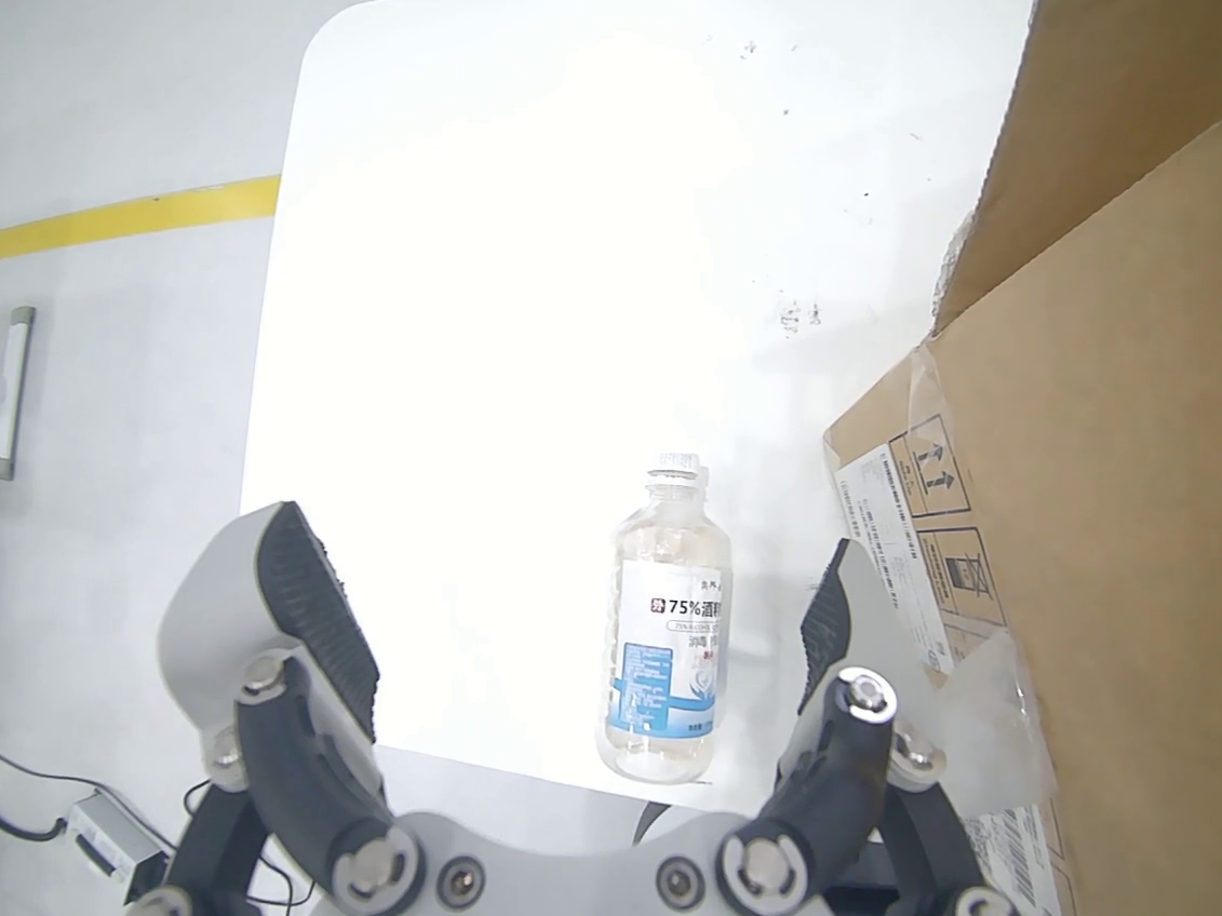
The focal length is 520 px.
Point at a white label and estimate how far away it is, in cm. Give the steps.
Position in the image: (670, 607)
Edge pixels: (659, 736), (674, 565)
Size in pixels = sqrt((674 - 659)**2 + (736 - 565)**2) = 172 px
Real size ~ 8.8 cm
Depth = focal length * real size / size in pixels = 520 * 8.8 / 172 = 26.6 cm
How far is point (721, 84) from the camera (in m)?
0.34
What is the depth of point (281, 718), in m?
0.07
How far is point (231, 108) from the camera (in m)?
1.18
